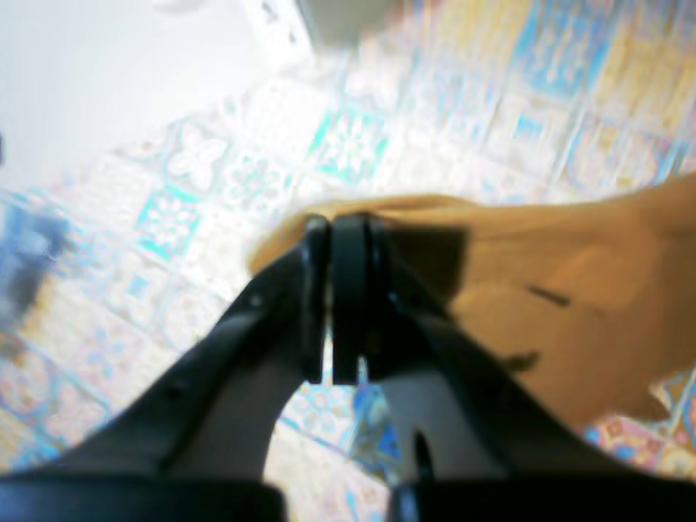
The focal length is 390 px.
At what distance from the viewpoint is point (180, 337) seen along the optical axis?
0.46 m

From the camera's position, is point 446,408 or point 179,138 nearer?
point 446,408

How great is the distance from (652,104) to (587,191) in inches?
3.92

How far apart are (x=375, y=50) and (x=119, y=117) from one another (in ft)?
1.12

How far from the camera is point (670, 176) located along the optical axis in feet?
1.17

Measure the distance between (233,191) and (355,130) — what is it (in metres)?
0.16

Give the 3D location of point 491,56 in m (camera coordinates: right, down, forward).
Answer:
(0.148, -0.212, 0.409)

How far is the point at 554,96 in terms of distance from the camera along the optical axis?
1.279 feet

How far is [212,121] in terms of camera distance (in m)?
0.48

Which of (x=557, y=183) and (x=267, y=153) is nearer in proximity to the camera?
(x=557, y=183)

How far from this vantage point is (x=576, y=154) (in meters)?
0.38

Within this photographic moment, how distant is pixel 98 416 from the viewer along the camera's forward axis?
47.1 centimetres

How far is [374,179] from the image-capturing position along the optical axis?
1.409 feet

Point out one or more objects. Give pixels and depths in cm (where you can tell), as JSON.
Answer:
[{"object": "patterned table", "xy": [382, 131], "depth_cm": 42.9}, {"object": "t-shirt", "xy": [598, 290]}]

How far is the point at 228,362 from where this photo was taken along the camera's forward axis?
68 mm

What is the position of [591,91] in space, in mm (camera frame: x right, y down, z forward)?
(236, -164, 382)

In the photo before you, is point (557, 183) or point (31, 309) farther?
point (31, 309)

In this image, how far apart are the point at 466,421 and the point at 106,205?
56.4 centimetres
